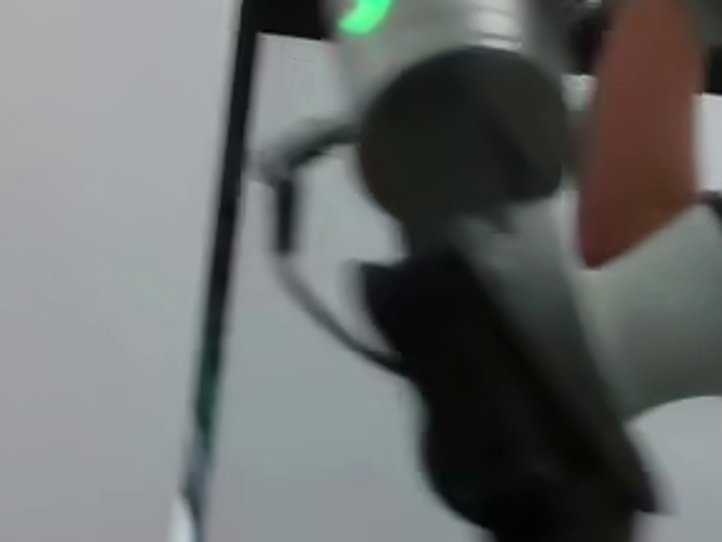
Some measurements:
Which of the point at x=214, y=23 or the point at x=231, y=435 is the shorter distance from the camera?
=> point at x=214, y=23
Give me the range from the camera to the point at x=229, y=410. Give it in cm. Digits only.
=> 140.3
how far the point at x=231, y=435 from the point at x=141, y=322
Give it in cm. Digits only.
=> 51.3
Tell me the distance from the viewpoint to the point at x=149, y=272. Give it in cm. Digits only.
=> 90.3
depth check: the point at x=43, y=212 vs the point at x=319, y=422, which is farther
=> point at x=319, y=422
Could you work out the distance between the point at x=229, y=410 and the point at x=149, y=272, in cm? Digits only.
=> 51.6
